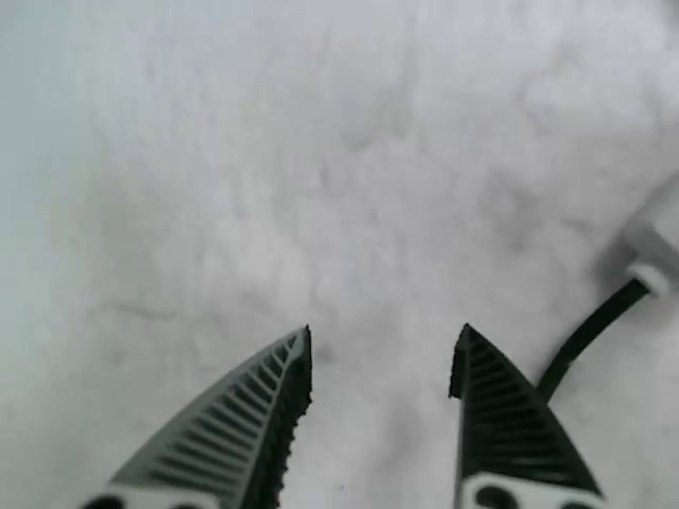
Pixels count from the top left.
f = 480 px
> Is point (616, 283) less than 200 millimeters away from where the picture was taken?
yes
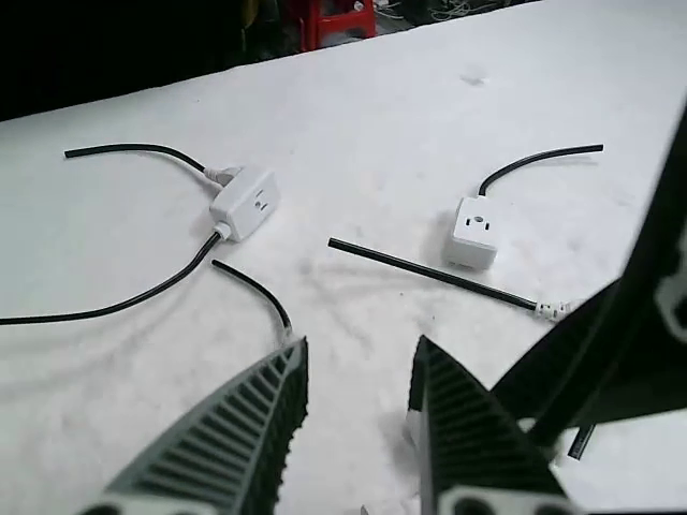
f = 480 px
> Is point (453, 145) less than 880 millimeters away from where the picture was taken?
yes
